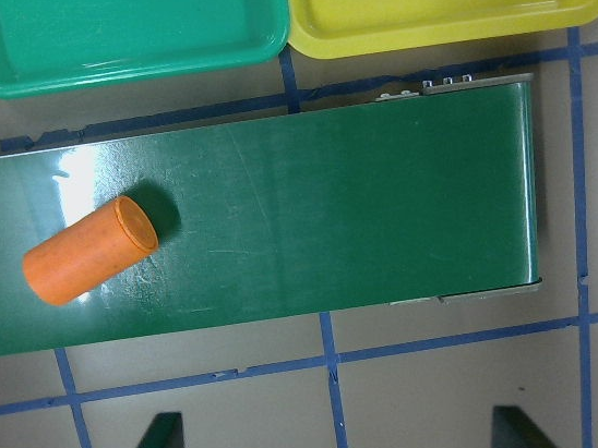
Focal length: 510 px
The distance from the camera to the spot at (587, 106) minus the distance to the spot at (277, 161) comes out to 67 mm.
